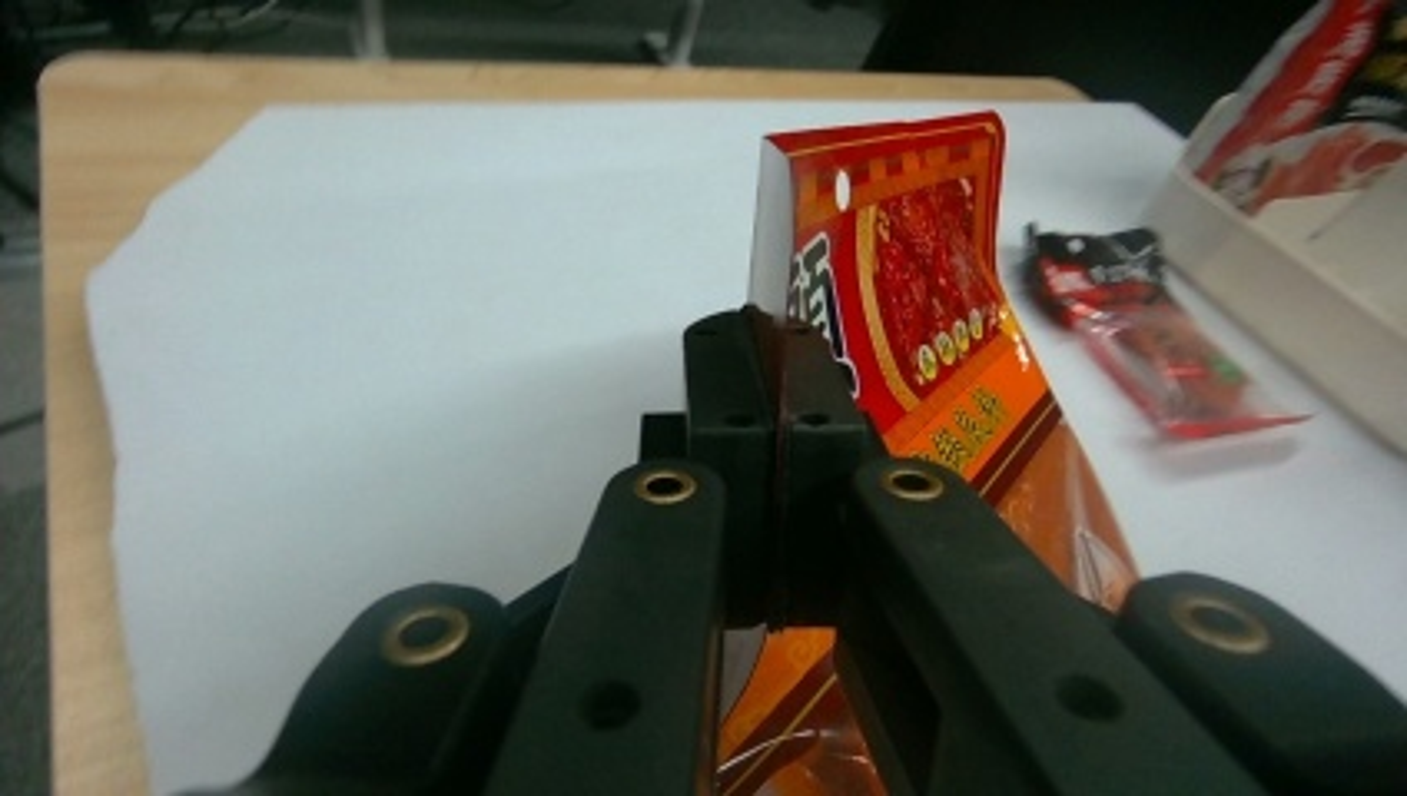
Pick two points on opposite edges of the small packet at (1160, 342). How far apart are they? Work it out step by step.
True span ≈ 14.2 cm
Opposite edges: (1071, 236), (1235, 432)
Span in pixels = √((1235 − 1071)² + (432 − 236)²) = 256 px
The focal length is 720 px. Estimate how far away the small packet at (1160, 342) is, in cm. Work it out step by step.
Depth = focal length × true span ÷ span in pixels = 720 × 14.2 ÷ 256 = 39.9 cm
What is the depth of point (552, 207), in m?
0.334
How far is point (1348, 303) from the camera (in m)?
0.385
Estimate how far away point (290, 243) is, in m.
0.275
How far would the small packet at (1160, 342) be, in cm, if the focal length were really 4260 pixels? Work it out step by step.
Depth = focal length × true span ÷ span in pixels = 4260 × 14.2 ÷ 256 = 236.3 cm
